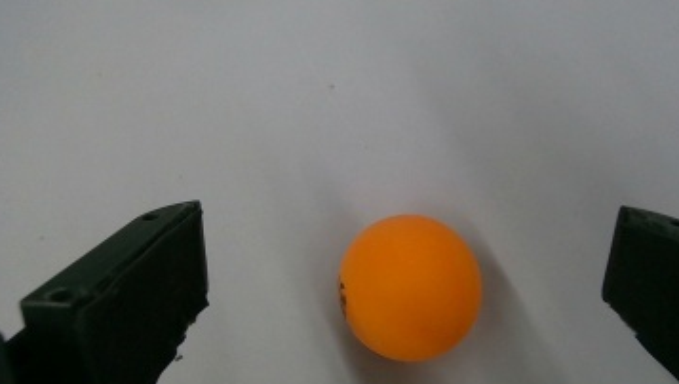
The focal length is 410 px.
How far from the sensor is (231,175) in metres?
0.16

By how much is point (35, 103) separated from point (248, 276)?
0.13 metres

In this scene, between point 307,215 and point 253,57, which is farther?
point 253,57

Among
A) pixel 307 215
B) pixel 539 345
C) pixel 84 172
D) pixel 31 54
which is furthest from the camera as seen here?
pixel 31 54

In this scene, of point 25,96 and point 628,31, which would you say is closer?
point 628,31

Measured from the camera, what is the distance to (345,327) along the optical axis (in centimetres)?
13.5

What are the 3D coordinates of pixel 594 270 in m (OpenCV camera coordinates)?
(0.082, 0.025, 0.128)

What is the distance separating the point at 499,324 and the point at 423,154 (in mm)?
63

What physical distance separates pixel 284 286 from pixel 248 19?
117 mm

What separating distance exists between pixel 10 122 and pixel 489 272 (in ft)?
0.67

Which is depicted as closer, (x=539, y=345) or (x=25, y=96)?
(x=539, y=345)

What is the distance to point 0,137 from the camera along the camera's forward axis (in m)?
0.18

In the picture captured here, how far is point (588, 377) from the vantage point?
0.392 ft

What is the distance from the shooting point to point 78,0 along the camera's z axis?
0.20 metres

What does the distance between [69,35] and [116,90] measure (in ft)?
0.14

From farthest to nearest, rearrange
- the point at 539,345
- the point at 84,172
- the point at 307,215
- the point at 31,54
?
the point at 31,54
the point at 84,172
the point at 307,215
the point at 539,345

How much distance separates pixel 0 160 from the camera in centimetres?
17.8

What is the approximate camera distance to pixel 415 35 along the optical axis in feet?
0.55

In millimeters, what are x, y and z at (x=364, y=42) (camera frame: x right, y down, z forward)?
(10, -62, 169)

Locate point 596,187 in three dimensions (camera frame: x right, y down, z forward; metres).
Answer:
(0.088, -0.002, 0.136)

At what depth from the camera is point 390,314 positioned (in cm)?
10.1

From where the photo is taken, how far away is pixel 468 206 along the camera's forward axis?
14.1 cm

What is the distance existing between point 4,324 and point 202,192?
8.2cm
